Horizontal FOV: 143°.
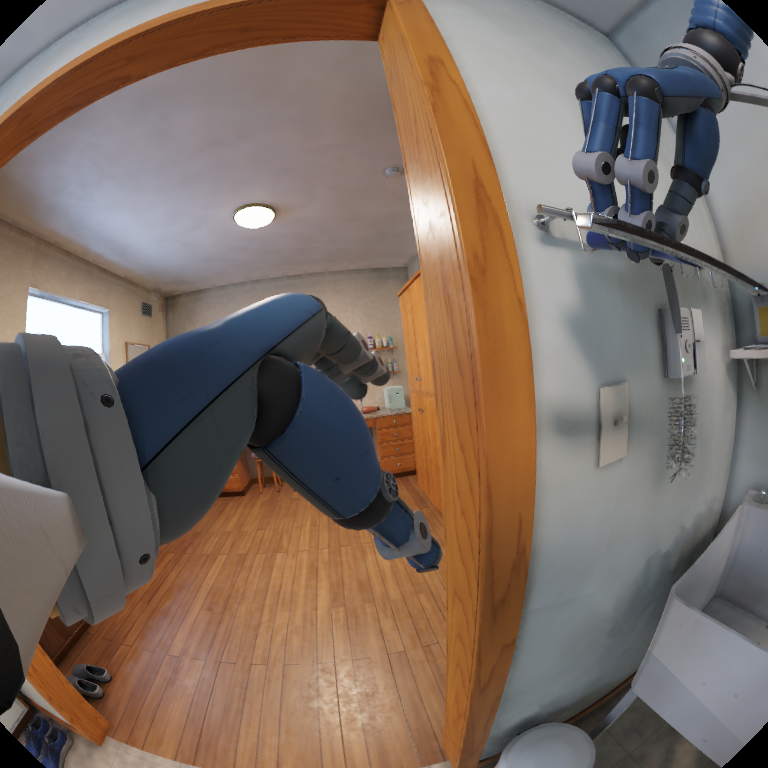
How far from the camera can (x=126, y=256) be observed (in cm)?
193.5

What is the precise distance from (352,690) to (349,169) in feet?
9.093

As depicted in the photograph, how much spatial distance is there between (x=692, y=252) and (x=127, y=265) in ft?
11.505

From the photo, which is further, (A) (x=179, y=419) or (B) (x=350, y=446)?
(B) (x=350, y=446)

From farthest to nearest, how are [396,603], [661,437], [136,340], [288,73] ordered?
1. [136,340]
2. [396,603]
3. [288,73]
4. [661,437]

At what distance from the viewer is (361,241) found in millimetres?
2877

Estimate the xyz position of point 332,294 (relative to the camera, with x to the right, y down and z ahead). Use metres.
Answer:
(-0.645, -1.121, 3.717)

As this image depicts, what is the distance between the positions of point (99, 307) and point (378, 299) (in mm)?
3218

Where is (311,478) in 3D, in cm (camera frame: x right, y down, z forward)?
(-3.0, 3.9, 12.2)

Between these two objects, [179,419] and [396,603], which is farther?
[396,603]

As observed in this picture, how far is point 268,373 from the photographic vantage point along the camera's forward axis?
0.110m

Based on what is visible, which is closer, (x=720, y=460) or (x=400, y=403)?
(x=720, y=460)

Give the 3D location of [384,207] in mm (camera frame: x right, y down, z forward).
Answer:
(4, -1423, 2208)

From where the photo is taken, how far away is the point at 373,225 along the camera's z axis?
253.2 centimetres

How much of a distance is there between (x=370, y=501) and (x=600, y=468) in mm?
388

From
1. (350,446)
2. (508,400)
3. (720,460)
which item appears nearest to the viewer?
(350,446)

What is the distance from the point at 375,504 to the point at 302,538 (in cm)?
251.4

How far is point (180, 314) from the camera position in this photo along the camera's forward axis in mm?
3371

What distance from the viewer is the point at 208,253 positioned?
245.0cm

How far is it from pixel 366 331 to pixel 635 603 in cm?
367.8

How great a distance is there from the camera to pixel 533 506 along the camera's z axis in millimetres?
319

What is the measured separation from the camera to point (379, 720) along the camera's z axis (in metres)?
0.668

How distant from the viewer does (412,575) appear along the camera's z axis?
5.511ft
